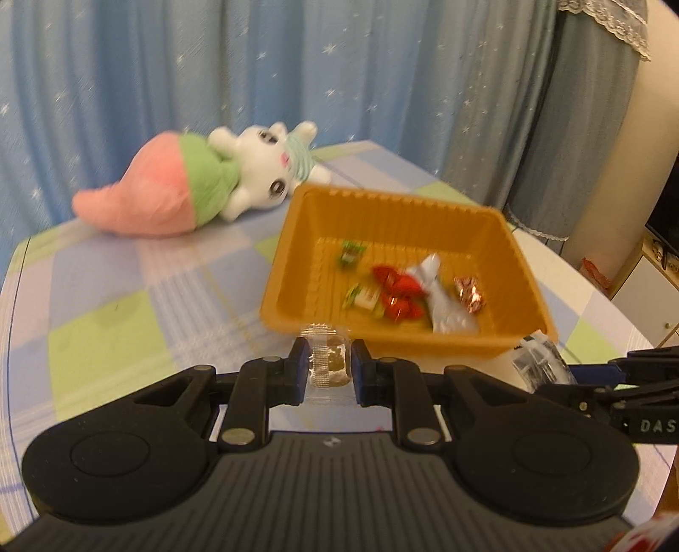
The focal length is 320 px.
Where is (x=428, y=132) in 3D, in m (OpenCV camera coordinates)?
(0.295, -0.418, 0.872)

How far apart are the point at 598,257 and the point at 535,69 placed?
1.02 metres

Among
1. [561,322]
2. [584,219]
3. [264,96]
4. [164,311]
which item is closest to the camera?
[164,311]

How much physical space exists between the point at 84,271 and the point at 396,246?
0.43 m

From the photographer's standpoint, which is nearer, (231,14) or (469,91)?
(231,14)

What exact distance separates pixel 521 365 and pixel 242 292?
0.932ft

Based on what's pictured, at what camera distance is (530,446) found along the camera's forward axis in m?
0.05

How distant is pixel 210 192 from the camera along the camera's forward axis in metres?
0.37

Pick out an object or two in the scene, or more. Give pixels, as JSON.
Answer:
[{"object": "small clear candy packet", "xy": [328, 365]}]

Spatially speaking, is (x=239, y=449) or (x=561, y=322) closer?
(x=239, y=449)

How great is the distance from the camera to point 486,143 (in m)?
1.13

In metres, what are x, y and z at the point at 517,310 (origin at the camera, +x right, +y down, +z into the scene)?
(0.203, 0.045, 0.303)

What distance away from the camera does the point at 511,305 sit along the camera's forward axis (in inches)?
12.41

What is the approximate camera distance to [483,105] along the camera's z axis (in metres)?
1.03

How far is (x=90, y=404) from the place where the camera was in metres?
0.22

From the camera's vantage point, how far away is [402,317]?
0.32 meters

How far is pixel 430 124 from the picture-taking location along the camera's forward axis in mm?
852

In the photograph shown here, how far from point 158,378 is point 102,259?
223 mm
